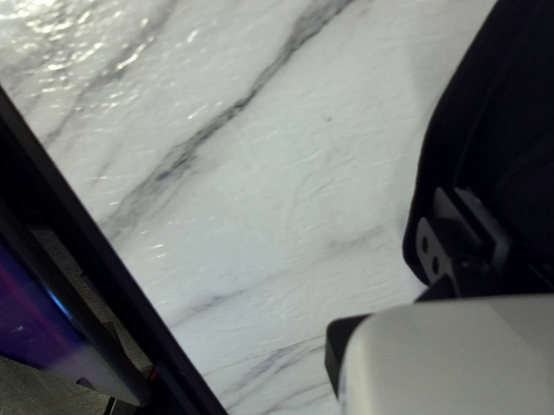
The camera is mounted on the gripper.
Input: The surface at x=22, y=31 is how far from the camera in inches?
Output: 6.0 inches
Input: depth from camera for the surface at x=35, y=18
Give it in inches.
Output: 6.0 inches
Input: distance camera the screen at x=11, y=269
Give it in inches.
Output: 7.7 inches
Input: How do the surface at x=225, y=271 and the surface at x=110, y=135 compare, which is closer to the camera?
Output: The surface at x=110, y=135
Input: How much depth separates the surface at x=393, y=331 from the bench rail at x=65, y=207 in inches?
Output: 4.5 inches
